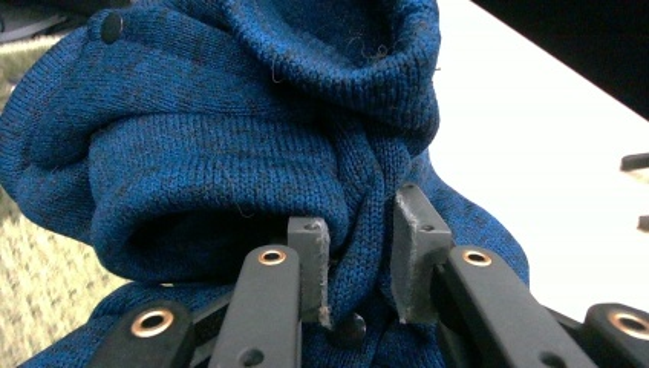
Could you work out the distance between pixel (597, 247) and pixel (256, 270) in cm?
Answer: Roughly 43.3 centimetres
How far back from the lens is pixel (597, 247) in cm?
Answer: Roughly 36.3 centimetres
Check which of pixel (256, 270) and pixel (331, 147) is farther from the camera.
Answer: Pixel (331, 147)
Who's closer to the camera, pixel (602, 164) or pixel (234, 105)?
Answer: Pixel (234, 105)
